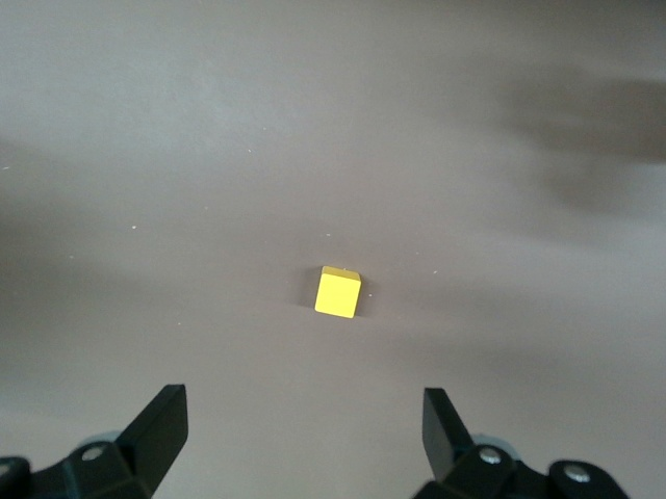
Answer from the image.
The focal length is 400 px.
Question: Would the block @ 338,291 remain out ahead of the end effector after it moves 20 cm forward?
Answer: yep

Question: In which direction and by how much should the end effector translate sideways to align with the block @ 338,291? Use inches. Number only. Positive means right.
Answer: +0.7

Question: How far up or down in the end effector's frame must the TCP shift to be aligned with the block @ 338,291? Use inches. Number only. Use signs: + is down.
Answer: +1.2

